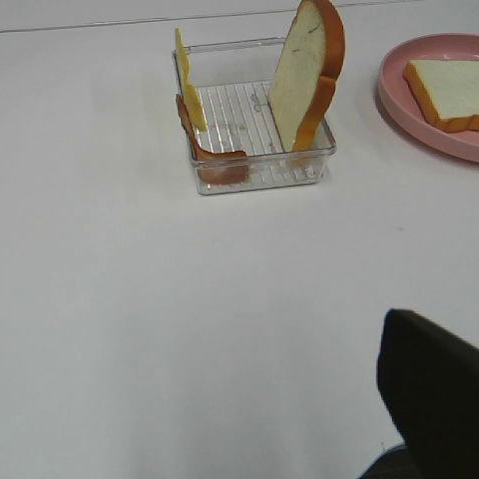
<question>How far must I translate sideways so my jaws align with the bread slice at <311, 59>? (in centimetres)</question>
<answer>right 12</answer>
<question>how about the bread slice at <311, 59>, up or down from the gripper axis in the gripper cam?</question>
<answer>up</answer>
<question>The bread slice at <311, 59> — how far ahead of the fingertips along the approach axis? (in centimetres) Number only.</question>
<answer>36</answer>
